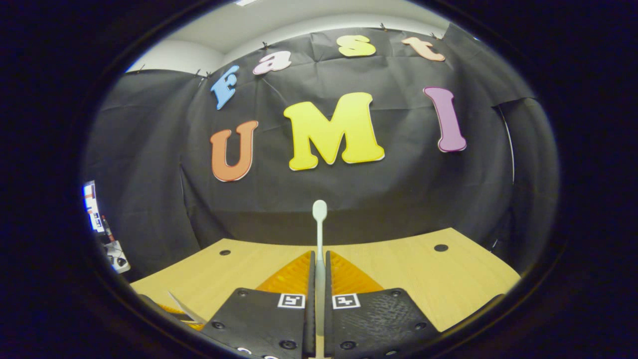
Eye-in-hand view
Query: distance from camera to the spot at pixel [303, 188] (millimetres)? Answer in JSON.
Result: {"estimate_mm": 577}
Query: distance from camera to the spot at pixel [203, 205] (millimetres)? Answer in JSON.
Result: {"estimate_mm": 669}
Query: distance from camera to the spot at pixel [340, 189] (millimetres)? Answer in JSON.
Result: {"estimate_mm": 550}
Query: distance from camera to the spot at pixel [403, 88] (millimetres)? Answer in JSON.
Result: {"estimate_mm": 474}
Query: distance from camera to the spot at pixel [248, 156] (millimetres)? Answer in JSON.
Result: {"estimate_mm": 622}
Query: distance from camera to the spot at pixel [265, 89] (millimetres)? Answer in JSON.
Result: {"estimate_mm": 613}
